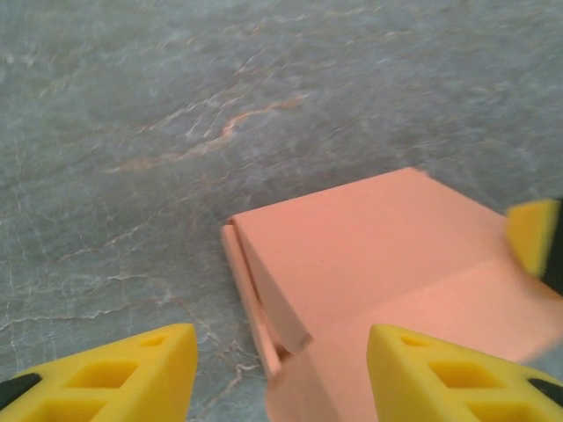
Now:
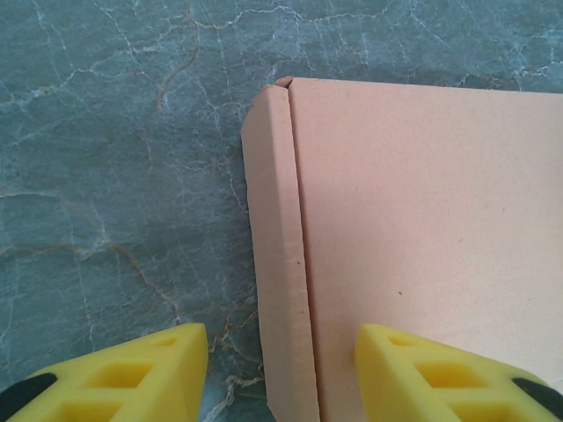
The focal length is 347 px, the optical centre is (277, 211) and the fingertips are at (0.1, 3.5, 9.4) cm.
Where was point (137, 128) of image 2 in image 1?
[181, 239]
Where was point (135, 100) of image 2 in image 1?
[179, 225]
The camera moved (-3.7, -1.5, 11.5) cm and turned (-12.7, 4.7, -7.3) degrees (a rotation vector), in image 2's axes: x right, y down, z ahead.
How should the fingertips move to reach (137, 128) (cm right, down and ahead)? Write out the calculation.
Match in image 1: (181, 239)
Lens distortion: small
Corrected for the turn = (181, 239) rotated by (12.7, -4.7, 7.3) degrees = (150, 147)
Disparity in y = 147 − 128 = 19 px
Pixels from centre = 147 − 211 = -64 px
Depth = (focal length × move down − pixels from centre × move ahead) / disparity = (347 × (-1.5) − (-64) × 11.5) / 19 = (-520.5 − (-736)) / 19 = 215.5 / 19 = 11.3 cm
Right of the camera = (x − centre x) × depth / focal length = (137 − 277) × 11.3 / 347 = -4.6 cm
Down from the camera = (y − centre y) × depth / focal length = (128 − 211) × 11.3 / 347 = -2.7 cm
From the fingertips = (right, down, depth) − fingertips = (-4.6, -2.7, 11.3) − (0.1, 3.5, 9.4) = (-4.7, -6.2, 1.9) cm
Would closing now pinch that exact spot? no
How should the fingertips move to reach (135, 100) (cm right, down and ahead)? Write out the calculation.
Match in image 1: (179, 225)
Lens distortion: small
Corrected for the turn = (179, 225) rotated by (12.7, -4.7, 7.3) degrees = (149, 132)
Disparity in y = 132 − 100 = 32 px
Pixels from centre = 132 − 211 = -79 px
Depth = (focal length × move down − pixels from centre × move ahead) / disparity = (347 × (-1.5) − (-79) × 11.5) / 32 = (-520.5 − (-908.5)) / 32 = 388 / 32 = 12.1 cm
Right of the camera = (x − centre x) × depth / focal length = (135 − 277) × 12.1 / 347 = -5.0 cm
Down from the camera = (y − centre y) × depth / focal length = (100 − 211) × 12.1 / 347 = -3.9 cm
From the fingertips = (right, down, depth) − fingertips = (-5.0, -3.9, 12.1) − (0.1, 3.5, 9.4) = (-5.1, -7.4, 2.7) cm
Would closing now pinch that exact spot? no
